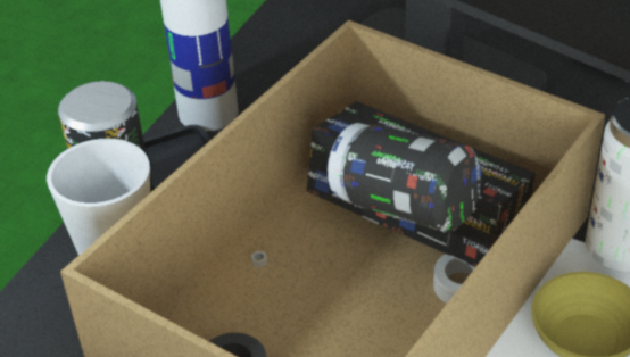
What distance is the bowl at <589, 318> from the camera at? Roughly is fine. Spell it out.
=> Ninety-four centimetres.
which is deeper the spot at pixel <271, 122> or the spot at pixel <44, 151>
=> The spot at pixel <44, 151>.
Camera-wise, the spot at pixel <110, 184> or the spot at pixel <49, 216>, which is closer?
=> The spot at pixel <110, 184>.
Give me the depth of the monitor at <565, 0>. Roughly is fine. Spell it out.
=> One hundred one centimetres.
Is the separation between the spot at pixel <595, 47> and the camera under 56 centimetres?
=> No.
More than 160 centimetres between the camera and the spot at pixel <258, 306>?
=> No.
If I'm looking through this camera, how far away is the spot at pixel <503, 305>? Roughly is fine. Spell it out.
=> Ninety-one centimetres.
